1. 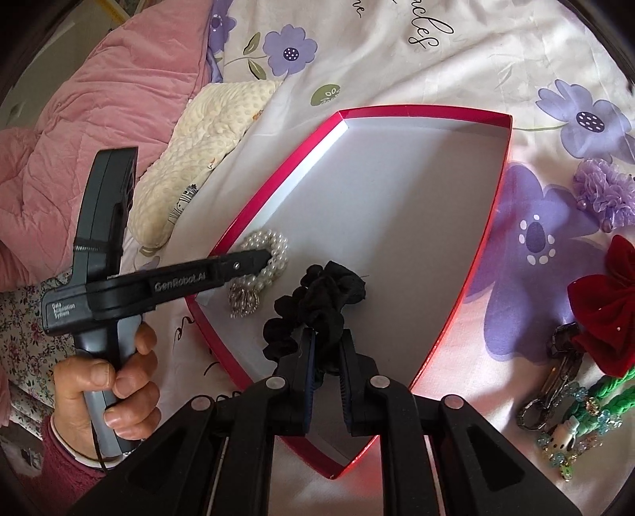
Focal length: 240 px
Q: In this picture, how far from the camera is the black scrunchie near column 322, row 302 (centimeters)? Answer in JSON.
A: {"answer_cm": 13.5}
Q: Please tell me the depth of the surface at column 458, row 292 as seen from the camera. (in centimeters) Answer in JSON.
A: {"answer_cm": 12.3}
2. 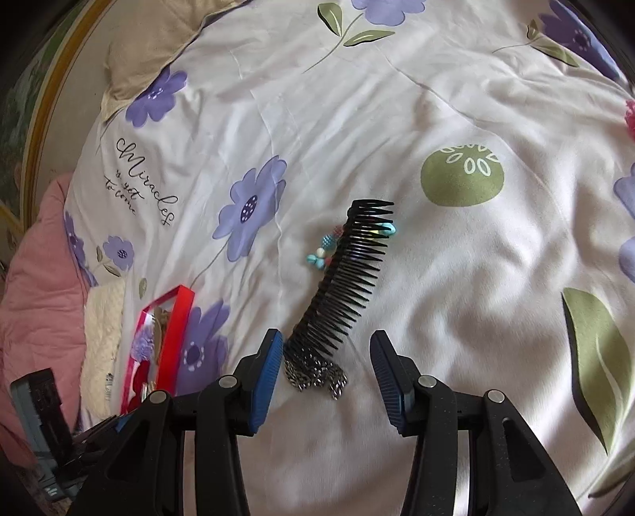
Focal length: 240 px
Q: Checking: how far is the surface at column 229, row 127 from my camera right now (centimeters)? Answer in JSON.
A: {"answer_cm": 37.0}
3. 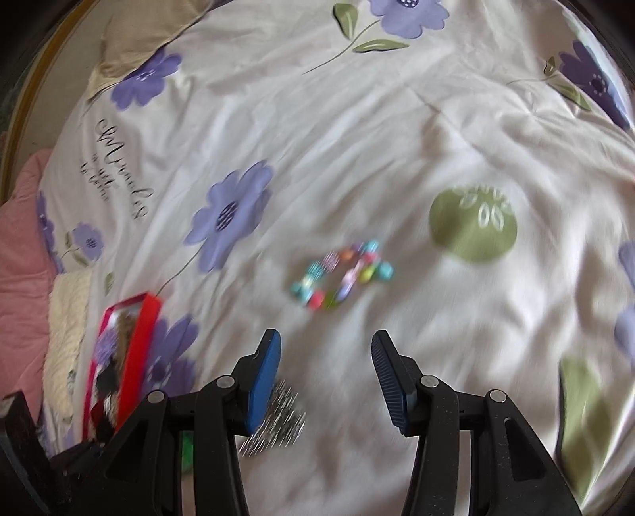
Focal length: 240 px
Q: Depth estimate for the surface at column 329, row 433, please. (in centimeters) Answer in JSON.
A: {"answer_cm": 12.5}
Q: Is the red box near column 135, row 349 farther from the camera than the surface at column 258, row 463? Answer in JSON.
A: {"answer": true}
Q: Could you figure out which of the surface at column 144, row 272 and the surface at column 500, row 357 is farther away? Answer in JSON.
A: {"answer": "surface at column 144, row 272"}
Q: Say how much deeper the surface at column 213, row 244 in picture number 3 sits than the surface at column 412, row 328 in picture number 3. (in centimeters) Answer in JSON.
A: {"answer_cm": 16.9}
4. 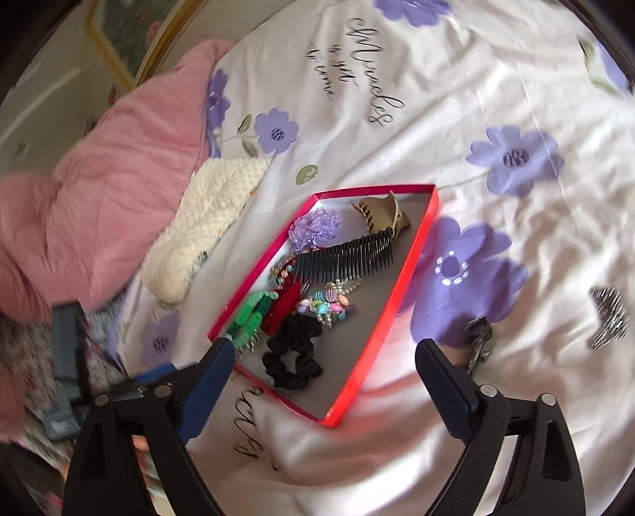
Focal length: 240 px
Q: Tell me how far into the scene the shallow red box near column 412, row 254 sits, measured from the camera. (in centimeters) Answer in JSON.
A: {"answer_cm": 22.3}
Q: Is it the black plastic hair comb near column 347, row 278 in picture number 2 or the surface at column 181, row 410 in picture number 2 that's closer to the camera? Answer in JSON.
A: {"answer": "surface at column 181, row 410 in picture number 2"}
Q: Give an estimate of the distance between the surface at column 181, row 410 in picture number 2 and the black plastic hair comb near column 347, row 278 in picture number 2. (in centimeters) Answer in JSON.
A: {"answer_cm": 13.7}
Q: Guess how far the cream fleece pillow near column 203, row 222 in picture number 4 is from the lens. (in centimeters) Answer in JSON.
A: {"answer_cm": 51.7}
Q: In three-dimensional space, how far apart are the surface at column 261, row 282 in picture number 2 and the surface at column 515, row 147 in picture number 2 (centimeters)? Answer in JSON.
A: {"answer_cm": 27.7}
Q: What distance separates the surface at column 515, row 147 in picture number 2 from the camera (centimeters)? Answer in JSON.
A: {"answer_cm": 12.7}
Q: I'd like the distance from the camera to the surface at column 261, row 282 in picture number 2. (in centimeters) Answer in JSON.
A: {"answer_cm": 26.0}
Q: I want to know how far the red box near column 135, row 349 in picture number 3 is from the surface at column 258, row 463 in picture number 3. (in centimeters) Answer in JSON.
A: {"answer_cm": 22.3}
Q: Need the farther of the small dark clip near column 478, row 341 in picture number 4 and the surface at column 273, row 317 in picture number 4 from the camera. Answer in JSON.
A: {"answer": "surface at column 273, row 317 in picture number 4"}
